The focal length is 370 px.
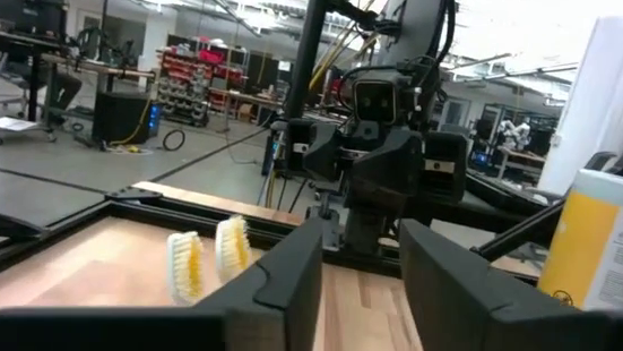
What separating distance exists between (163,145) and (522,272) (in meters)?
4.21

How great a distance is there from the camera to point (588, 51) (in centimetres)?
318.1

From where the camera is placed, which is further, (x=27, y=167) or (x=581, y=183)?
(x=27, y=167)

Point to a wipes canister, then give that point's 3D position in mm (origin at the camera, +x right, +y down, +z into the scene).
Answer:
(616,244), at (334, 75, 383)

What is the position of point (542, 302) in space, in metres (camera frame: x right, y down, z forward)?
(0.038, 0.021, 0.059)

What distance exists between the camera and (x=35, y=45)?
332.7cm

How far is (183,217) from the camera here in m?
0.53

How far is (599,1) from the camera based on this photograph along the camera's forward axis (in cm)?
318.5

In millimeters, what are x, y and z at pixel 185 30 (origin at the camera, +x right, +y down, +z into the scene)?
(-1737, -2021, 5110)

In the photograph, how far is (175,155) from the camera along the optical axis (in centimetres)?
407.5

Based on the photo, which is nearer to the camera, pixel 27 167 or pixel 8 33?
pixel 27 167

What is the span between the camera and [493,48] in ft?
14.56

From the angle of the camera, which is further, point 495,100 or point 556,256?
point 495,100

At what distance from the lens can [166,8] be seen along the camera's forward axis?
16.327 feet

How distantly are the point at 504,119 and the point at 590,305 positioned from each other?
484.7cm

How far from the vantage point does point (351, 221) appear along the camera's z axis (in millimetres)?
527

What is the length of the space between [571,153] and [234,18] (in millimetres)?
4310

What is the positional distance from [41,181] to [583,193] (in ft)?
10.64
